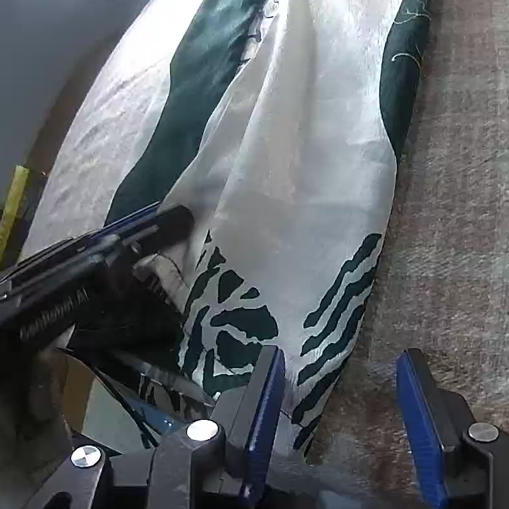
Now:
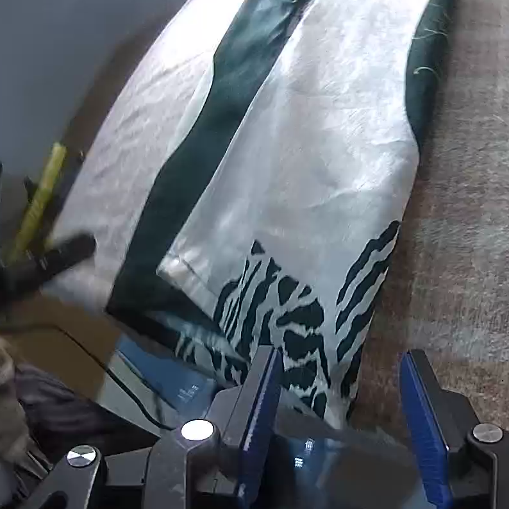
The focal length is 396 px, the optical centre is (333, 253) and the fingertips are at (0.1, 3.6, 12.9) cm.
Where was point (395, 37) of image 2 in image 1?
[372, 20]
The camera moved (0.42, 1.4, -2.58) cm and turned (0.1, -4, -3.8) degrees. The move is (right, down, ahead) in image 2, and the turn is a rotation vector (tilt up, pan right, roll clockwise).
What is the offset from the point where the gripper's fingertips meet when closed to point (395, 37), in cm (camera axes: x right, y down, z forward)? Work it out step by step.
Same point in image 1: (372, 20)
Lens distortion: too large to triangulate
Estimated depth ≈ 19.5 cm
Right of the camera ≈ 3.5 cm
Down from the camera ≈ -12.1 cm
Offset = (right, down, depth) − fingertips = (3.5, -12.1, 19.5) − (0.1, 3.6, 12.9) = (3.4, -15.7, 6.6) cm
Is that point where the fingertips would close? no
